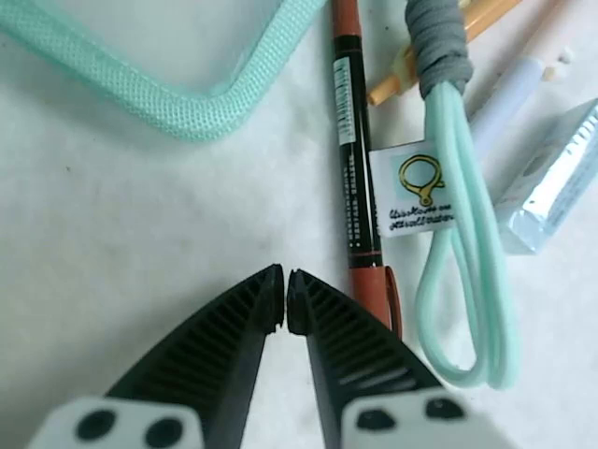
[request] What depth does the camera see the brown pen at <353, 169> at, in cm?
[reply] 15.7 centimeters.
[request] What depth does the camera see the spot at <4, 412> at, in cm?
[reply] 14.7 centimeters.
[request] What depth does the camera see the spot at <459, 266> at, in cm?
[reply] 15.9 centimeters.
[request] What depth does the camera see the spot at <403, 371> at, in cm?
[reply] 9.1 centimeters.
